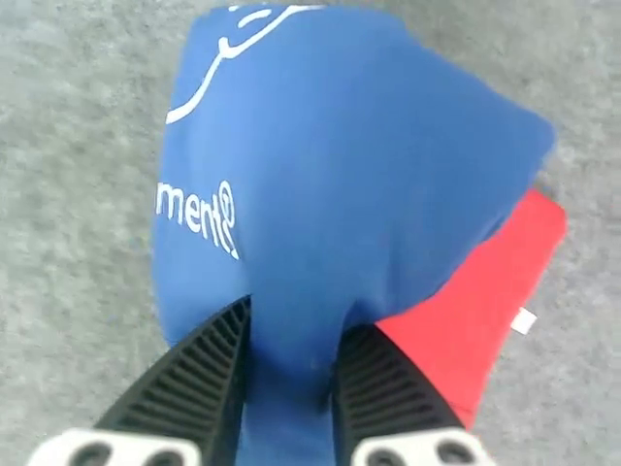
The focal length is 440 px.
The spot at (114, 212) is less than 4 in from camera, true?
No
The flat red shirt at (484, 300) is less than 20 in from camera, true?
Yes
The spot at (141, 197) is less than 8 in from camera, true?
No
